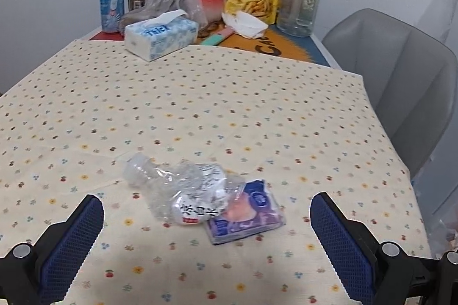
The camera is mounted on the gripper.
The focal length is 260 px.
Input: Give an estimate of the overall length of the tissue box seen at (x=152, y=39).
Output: 16.5 centimetres
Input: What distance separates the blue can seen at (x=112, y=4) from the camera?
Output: 59.1 centimetres
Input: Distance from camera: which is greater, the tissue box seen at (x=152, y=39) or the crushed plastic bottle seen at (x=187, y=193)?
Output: the tissue box
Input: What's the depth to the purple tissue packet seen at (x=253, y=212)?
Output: 22.9 centimetres
